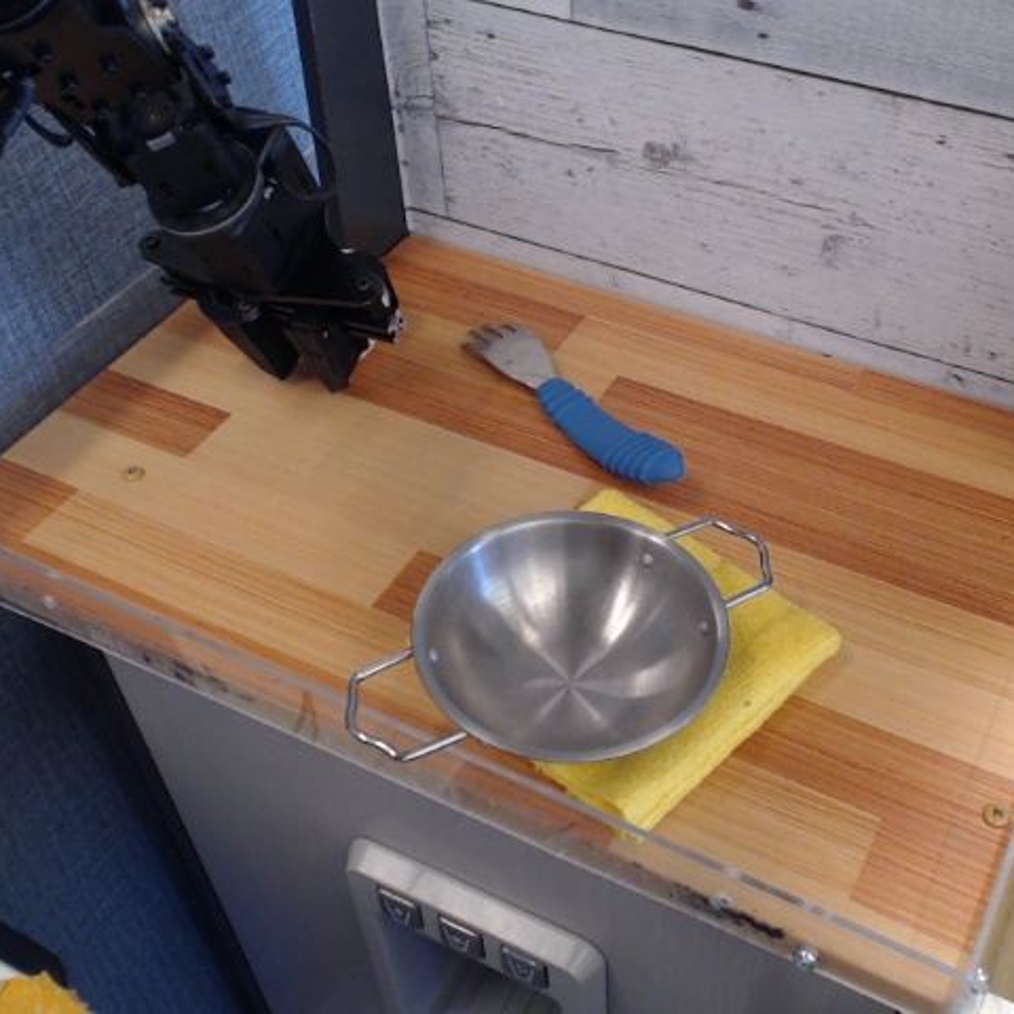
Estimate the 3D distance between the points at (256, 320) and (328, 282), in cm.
5.6
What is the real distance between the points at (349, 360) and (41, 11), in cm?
22.4
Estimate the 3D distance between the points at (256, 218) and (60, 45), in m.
0.118
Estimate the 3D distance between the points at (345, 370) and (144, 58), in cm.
16.9
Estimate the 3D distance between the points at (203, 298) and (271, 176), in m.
0.069
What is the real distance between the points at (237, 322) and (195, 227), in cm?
7.2
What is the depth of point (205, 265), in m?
0.464
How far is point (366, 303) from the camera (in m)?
0.462
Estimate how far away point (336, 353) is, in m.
0.493
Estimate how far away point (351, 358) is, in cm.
52.3
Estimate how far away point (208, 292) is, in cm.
49.2
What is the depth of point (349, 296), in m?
0.464
